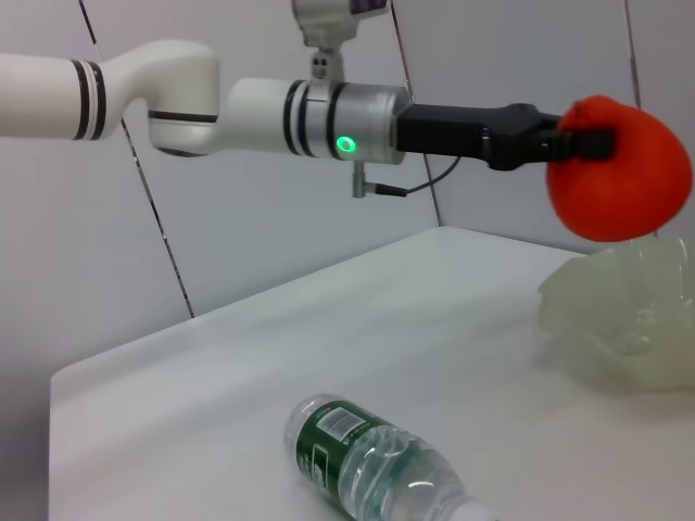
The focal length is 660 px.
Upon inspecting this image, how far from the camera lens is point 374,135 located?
48.7cm

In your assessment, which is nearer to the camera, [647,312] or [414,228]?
[647,312]

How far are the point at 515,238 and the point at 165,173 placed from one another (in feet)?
1.56

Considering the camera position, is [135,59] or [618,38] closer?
[135,59]

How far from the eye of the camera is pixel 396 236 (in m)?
1.02

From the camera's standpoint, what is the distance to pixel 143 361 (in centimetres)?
79.3

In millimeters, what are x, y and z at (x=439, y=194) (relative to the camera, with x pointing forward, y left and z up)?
(1021, -131, 105)

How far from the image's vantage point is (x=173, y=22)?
2.759ft

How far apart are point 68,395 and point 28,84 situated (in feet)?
1.31

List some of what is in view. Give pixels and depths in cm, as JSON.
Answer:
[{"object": "plate", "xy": [630, 315], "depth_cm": 57.3}]

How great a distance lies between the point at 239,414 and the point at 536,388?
10.43 inches

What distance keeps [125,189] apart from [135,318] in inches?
6.90

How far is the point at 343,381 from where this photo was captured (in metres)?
0.61

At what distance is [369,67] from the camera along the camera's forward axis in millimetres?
951

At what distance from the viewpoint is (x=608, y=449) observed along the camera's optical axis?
0.42m

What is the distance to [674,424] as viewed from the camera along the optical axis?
0.43 m

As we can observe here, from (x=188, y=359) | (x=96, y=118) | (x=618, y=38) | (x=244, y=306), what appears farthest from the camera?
(x=244, y=306)

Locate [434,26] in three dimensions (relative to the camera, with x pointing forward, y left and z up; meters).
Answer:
(0.872, -0.105, 0.310)
